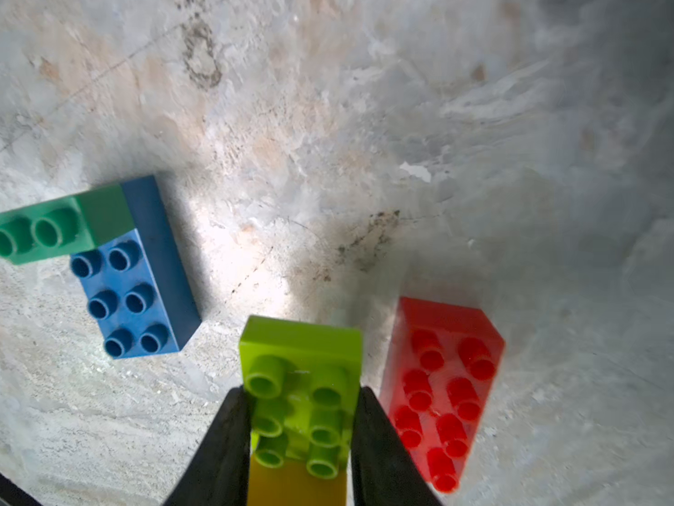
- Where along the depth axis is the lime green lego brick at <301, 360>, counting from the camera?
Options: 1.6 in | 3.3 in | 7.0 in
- 3.3 in
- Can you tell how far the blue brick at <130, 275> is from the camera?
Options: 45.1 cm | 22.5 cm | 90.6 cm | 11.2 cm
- 11.2 cm
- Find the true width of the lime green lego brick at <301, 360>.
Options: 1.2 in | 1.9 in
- 1.2 in
